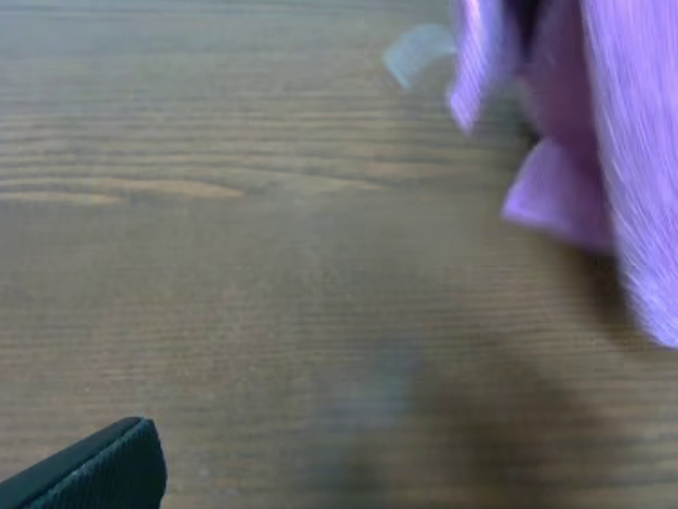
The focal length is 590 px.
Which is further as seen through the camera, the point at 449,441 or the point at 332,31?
the point at 332,31

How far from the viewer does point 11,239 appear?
311 mm

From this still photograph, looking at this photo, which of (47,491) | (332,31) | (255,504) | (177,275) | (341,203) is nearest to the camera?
(47,491)

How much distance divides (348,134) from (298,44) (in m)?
0.110

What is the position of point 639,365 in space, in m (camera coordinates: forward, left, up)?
(0.236, -0.128, -0.048)

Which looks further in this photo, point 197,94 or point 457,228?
point 197,94

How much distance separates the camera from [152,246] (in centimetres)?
30.2

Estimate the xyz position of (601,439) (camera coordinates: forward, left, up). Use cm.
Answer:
(21.7, -10.2, -7.2)

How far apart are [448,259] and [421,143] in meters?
0.089

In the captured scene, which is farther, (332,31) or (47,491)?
(332,31)

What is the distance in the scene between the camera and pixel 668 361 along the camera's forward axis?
0.772ft

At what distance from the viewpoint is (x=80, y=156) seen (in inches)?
13.78

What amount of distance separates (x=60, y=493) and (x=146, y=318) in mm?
203

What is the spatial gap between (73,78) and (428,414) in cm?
32.1

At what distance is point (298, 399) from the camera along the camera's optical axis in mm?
241

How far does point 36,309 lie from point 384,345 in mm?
156

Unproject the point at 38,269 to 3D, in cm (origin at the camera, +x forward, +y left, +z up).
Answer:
(29.7, 13.9, -0.7)

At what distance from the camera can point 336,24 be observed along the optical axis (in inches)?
17.06

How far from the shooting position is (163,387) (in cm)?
25.0

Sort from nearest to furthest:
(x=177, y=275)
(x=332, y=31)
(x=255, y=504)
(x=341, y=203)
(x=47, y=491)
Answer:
(x=47, y=491), (x=255, y=504), (x=177, y=275), (x=341, y=203), (x=332, y=31)

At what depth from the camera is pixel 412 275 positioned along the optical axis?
277 millimetres

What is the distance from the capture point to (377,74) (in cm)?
38.8

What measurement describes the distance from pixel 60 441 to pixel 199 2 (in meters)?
0.346
